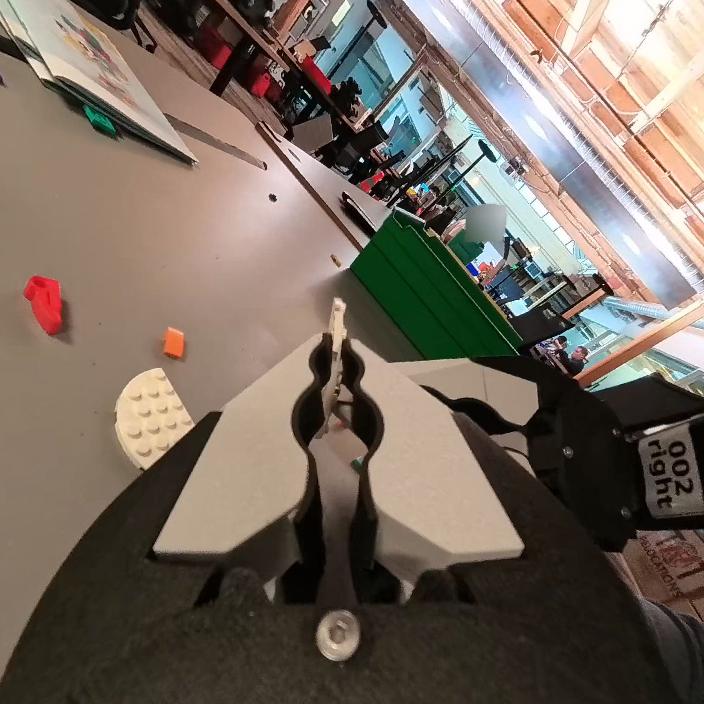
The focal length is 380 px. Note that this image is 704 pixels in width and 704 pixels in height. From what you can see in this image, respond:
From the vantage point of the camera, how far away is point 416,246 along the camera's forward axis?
50.9cm

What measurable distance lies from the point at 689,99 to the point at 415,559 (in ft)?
20.383

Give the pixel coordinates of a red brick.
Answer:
[45, 297]

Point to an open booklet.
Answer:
(88,50)

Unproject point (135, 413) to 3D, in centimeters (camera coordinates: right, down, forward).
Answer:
(-8.7, 2.6, 14.7)

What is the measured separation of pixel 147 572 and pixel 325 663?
0.033m

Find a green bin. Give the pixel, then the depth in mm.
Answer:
[423,299], 524 mm

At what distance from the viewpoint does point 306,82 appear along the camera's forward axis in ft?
13.588

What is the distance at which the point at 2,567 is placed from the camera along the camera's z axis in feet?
0.302

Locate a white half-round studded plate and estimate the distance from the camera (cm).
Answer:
(151, 417), 15.1 cm

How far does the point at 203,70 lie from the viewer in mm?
4191

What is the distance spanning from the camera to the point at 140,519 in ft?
0.216

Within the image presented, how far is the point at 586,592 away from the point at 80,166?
30.7 centimetres

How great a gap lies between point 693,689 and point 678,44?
5825mm

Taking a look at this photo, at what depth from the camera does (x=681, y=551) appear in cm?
393.2

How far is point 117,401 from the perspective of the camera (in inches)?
5.80

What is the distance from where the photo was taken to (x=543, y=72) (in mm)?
5175

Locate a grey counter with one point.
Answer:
(39, 201)

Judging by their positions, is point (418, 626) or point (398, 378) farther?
point (398, 378)

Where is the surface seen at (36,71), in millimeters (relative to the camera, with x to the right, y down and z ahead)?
(-210, -183, 259)
